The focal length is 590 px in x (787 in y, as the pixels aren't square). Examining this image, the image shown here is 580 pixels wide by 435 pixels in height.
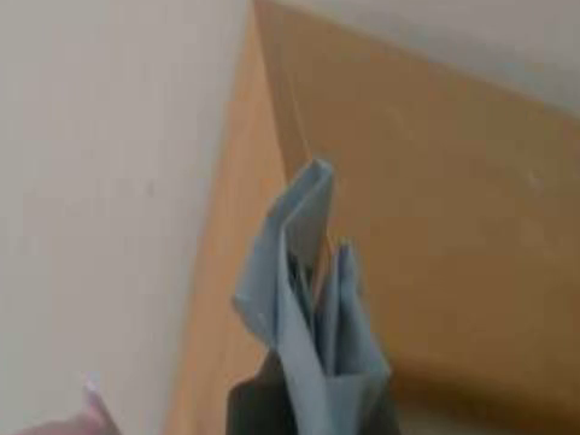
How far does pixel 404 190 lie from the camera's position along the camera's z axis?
260mm

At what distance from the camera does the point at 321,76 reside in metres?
0.356

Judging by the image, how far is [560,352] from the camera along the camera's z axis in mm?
211

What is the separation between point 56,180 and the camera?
21.07 inches

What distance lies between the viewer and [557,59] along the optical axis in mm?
572

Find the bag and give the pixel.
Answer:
(312, 322)

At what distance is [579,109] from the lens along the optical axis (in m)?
0.591

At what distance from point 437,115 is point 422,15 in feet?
0.638

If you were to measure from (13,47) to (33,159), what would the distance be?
2.95 inches

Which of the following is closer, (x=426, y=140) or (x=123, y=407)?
(x=426, y=140)

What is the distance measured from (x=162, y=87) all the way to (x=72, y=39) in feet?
0.258

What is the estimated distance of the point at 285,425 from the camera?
11.3 centimetres

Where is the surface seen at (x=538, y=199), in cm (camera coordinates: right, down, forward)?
(12.7, -0.6, 30.9)

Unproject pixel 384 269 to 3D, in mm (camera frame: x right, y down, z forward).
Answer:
(32, 14, 204)

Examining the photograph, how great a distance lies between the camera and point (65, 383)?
24.14 inches

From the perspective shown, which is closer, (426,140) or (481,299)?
(481,299)

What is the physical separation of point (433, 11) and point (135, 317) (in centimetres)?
35.8
